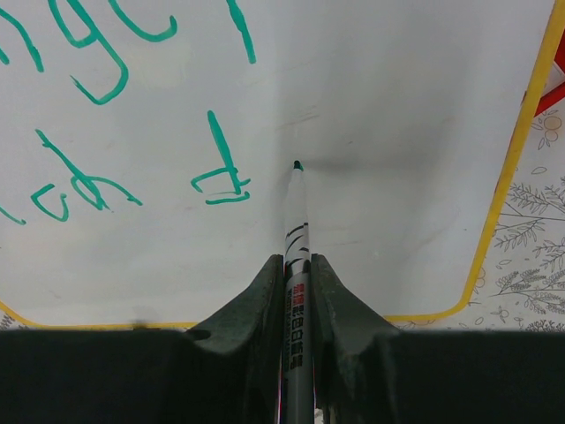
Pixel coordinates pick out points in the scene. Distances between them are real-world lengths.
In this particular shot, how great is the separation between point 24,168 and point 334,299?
18.6cm

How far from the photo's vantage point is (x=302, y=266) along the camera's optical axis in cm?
13.3

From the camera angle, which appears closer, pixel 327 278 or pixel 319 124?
pixel 327 278

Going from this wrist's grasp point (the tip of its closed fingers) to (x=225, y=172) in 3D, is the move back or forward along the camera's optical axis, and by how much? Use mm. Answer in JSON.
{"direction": "forward", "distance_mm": 45}

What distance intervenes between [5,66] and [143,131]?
58mm

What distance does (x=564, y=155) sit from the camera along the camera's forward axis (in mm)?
284

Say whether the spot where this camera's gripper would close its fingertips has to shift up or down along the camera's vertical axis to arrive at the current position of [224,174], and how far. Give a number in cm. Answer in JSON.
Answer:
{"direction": "up", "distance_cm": 3.9}

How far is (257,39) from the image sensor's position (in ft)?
0.481

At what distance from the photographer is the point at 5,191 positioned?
21.5 centimetres

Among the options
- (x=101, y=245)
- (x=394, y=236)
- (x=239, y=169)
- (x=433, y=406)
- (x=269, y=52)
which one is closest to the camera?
(x=433, y=406)

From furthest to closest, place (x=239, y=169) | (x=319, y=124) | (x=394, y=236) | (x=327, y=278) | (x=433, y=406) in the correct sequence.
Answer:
(x=394, y=236)
(x=239, y=169)
(x=319, y=124)
(x=327, y=278)
(x=433, y=406)

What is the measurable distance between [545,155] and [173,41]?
0.283 meters

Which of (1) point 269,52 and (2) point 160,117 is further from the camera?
(2) point 160,117

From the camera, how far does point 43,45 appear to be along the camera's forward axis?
155 mm

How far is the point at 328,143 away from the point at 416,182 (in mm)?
50

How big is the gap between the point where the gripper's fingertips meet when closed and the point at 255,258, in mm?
93

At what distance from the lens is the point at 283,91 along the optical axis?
6.32 inches

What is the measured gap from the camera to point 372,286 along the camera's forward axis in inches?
9.84

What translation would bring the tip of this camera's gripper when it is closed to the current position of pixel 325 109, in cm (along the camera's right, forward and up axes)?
(1.3, 1.6, 6.4)

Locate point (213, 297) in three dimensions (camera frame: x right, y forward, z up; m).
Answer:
(-0.049, 0.273, -0.061)

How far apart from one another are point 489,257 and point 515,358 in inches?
11.63

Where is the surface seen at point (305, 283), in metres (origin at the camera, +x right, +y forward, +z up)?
(0.008, 0.125, -0.024)

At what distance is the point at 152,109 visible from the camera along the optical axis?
0.563 feet

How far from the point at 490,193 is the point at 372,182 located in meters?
0.061

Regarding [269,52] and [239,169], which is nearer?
[269,52]

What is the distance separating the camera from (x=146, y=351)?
1.32 inches

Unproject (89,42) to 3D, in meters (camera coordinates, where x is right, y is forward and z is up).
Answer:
(-0.076, 0.153, 0.066)
